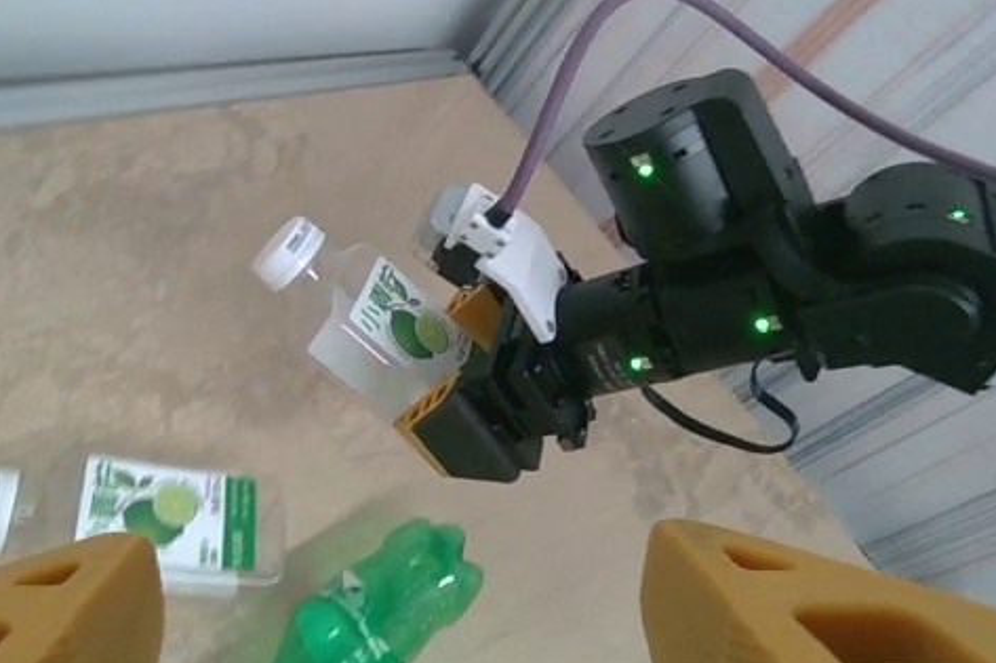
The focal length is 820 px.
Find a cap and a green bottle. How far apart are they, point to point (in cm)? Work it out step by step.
Cap: at (295, 245), depth ≈ 41.7 cm
Green bottle: at (356, 634), depth ≈ 42.0 cm
Offset across the image ≈ 20.2 cm
Depth offset = 42.0 - 41.7 = 0.3 cm
Distance = √(offset across the image² + depth offset²) = √(20.2² + 0.3²) = 20.2 cm
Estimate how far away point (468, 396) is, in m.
0.39
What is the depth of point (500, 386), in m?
0.38
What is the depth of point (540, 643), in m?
0.53
